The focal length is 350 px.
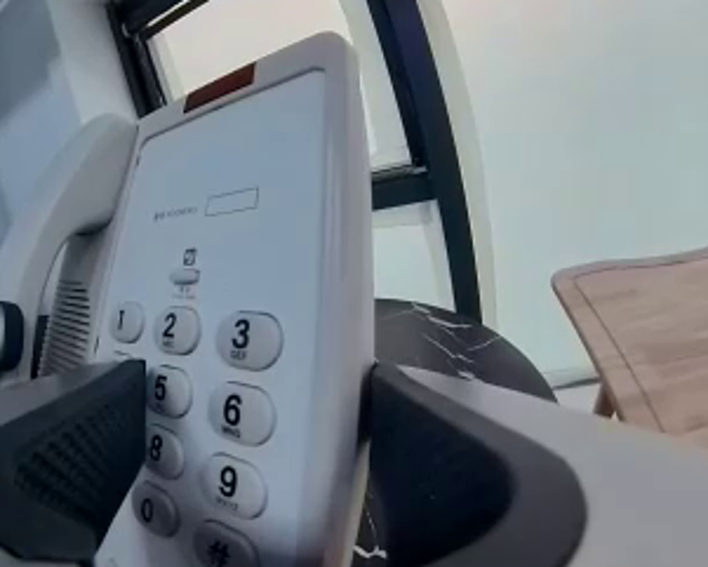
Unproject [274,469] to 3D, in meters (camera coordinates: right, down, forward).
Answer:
(-0.017, 0.046, 0.084)

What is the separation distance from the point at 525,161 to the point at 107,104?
1280 mm

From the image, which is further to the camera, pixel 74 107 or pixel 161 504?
pixel 74 107

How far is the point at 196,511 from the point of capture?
0.089 metres

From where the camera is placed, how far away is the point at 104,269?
106 mm

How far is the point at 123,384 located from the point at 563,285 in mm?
728

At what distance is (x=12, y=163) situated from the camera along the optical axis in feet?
2.975

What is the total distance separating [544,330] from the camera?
1184 mm

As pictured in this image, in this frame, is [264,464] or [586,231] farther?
[586,231]

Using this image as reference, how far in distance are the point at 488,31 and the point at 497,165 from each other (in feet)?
1.198

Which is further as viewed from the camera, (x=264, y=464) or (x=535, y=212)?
(x=535, y=212)

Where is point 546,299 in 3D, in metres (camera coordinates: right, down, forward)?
(0.609, 0.069, 1.133)

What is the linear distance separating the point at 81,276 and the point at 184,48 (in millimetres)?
1199

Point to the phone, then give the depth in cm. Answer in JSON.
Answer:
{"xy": [238, 384], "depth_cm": 9.0}

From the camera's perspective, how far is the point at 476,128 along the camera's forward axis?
93.1 centimetres

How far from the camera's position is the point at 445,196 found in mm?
937

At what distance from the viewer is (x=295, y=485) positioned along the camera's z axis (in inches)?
3.22

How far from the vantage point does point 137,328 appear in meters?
0.100
